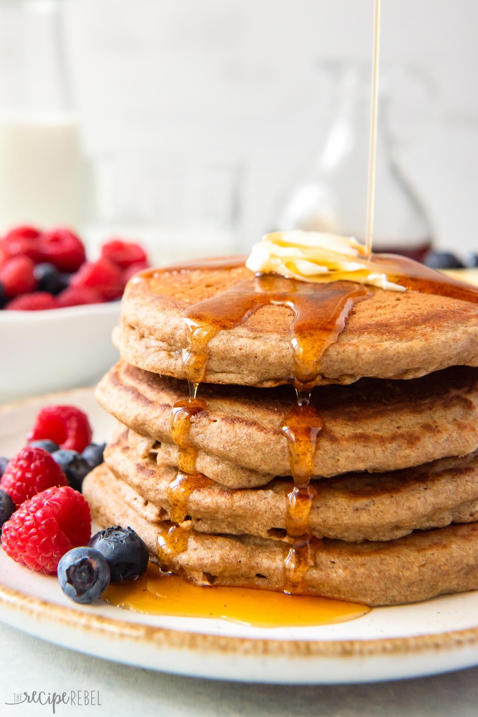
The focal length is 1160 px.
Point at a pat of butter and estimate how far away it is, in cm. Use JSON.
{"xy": [316, 258], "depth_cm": 31.4}
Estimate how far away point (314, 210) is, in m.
0.577
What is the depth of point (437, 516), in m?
0.287
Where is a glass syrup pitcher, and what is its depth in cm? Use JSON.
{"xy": [349, 174], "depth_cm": 58.0}
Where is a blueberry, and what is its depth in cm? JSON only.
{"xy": [122, 552], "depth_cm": 27.9}
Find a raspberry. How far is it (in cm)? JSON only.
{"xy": [62, 427], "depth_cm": 36.7}
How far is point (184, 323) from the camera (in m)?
0.287
